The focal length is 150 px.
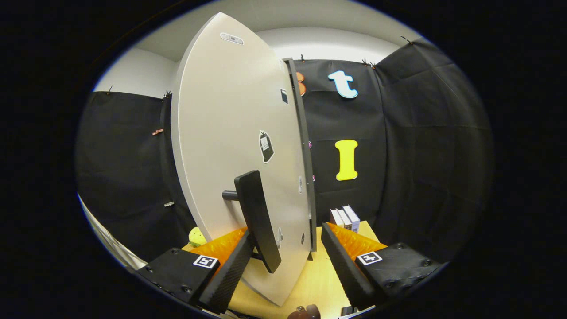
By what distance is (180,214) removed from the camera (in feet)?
2.871

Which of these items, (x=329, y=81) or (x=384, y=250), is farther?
(x=329, y=81)

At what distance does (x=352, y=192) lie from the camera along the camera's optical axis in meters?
0.927

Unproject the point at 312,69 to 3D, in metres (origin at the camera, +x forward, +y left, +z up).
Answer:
(0.806, -0.178, 0.783)

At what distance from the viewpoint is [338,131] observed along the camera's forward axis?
34.39 inches

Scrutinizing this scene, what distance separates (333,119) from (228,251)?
0.945 meters

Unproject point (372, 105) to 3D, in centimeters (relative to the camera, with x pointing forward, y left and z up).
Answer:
(81.7, -60.9, 49.0)

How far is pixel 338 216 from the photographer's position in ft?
1.739

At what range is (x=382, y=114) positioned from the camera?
822 millimetres

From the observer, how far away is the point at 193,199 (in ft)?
0.314

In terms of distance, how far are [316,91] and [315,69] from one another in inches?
8.90

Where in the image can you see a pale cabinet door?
[230, 146]

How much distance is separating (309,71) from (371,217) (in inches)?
52.86

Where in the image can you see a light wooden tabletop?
[319, 274]

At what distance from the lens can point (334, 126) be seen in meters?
0.871

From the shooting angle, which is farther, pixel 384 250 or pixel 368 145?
pixel 368 145

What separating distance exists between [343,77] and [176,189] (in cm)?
156.1

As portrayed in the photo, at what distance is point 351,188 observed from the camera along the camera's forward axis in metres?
0.924
